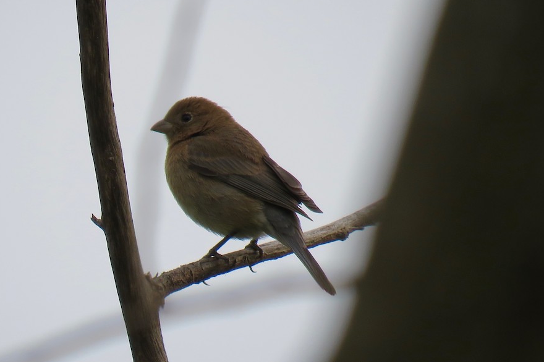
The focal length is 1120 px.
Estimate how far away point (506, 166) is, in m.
0.258
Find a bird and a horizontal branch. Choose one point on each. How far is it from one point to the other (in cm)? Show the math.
Bird: pixel (232, 181), depth ~ 52.7 cm
Horizontal branch: pixel (267, 252), depth ~ 49.8 cm
Gap in the image plane ~ 3.3 cm
Depth gap = 52.7 - 49.8 = 2.9 cm
Distance = sqrt(gap in the image plane**2 + depth gap**2) = sqrt(3.3**2 + 2.9**2) = 4.4 cm
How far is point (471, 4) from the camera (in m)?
0.263
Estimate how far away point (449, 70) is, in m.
0.262
